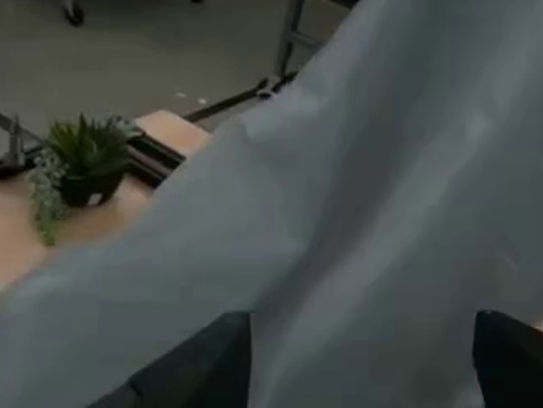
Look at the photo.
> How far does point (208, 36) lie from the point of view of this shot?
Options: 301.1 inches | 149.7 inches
149.7 inches
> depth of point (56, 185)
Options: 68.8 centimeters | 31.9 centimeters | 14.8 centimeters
68.8 centimeters
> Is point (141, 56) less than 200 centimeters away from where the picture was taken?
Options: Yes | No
No
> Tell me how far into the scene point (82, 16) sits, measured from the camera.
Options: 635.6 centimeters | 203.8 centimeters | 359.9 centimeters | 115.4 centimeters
359.9 centimeters
